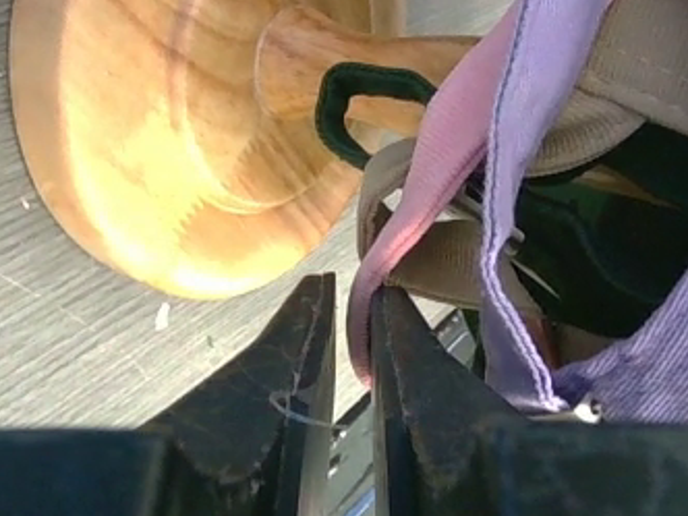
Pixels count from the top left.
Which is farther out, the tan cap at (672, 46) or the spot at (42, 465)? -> the tan cap at (672, 46)
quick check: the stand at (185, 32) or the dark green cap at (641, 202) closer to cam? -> the dark green cap
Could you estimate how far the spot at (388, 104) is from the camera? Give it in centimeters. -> 20.6 centimeters
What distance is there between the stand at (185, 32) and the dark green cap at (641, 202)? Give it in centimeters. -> 12.1 centimeters
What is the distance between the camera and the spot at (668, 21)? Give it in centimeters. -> 13.0 centimeters
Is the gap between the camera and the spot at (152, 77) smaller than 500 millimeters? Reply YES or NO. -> YES
